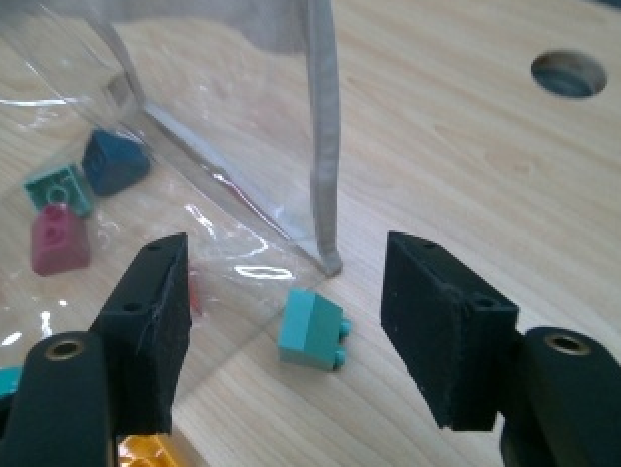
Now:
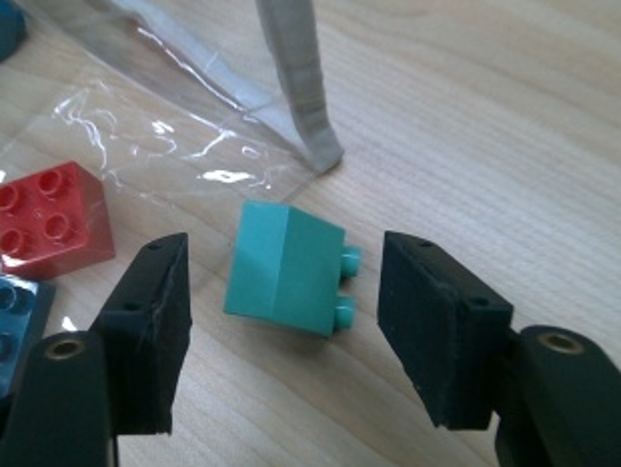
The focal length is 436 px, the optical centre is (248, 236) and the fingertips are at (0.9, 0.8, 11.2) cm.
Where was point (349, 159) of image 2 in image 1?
[345, 268]
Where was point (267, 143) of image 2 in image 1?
[298, 255]
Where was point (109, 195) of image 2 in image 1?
[196, 275]
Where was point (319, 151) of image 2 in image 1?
[328, 263]
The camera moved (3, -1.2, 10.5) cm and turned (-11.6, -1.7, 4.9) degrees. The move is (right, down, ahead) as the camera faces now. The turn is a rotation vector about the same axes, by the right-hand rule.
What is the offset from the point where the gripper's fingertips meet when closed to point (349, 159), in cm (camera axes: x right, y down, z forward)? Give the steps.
Same point in image 1: (345, 268)
Lens distortion: small
Corrected for the turn = (345, 268) rotated by (11.6, 1.7, -4.9) degrees = (358, 170)
Disparity in y = 170 - 159 = 11 px
Pixels from centre = 170 - 236 = -66 px
Depth = (focal length × move down - pixels from centre × move ahead) / disparity = (436 × (-1.2) - (-66) × 10.5) / 11 = (-523.2 - (-693)) / 11 = 169.8 / 11 = 15.4 cm
Right of the camera = (x - centre x) × depth / focal length = (349 - 248) × 15.4 / 436 = 3.6 cm
Down from the camera = (y - centre y) × depth / focal length = (159 - 236) × 15.4 / 436 = -2.7 cm
Offset = (right, down, depth) - fingertips = (3.6, -2.7, 15.4) - (0.9, 0.8, 11.2) = (2.7, -3.5, 4.2) cm
Between the fingers? no
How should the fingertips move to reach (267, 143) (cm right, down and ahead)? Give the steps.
Same point in image 1: (298, 255)
Lens distortion: small
Corrected for the turn = (298, 255) rotated by (11.6, 1.7, -4.9) degrees = (310, 161)
Disparity in x = 310 - 267 = 43 px
Pixels from centre = 310 - 248 = 62 px
Depth = (focal length × move right - pixels from centre × move ahead) / disparity = (436 × 3 - 62 × 10.5) / 43 = (1308 - 651) / 43 = 657 / 43 = 15.3 cm
Right of the camera = (x - centre x) × depth / focal length = (267 - 248) × 15.3 / 436 = 0.7 cm
Down from the camera = (y - centre y) × depth / focal length = (143 - 236) × 15.3 / 436 = -3.3 cm
Offset = (right, down, depth) - fingertips = (0.7, -3.3, 15.3) - (0.9, 0.8, 11.2) = (-0.2, -4.1, 4.1) cm
Between the fingers? no
